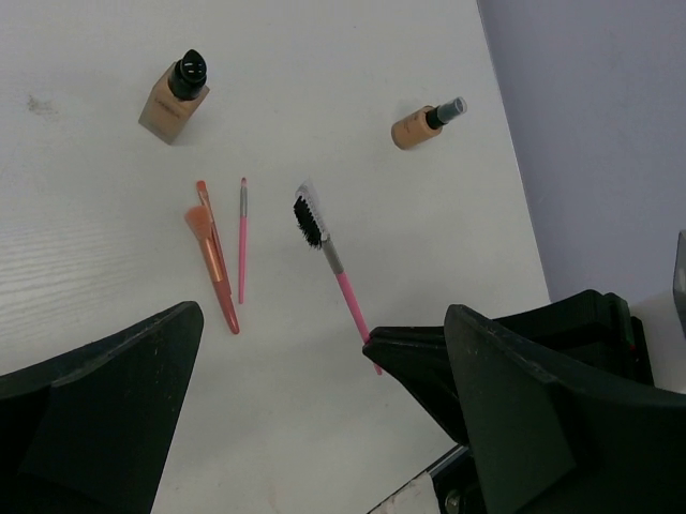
If the small round tan bottle located at 422,125 were slid straight toward the square tan bottle located at 179,91, would it move left or right across the image?
Options: left | right
left
If someone blew on the square tan bottle located at 179,91 from the side facing away from the middle of the photo, which way would it drift in the image, right or left?
Options: left | right
right
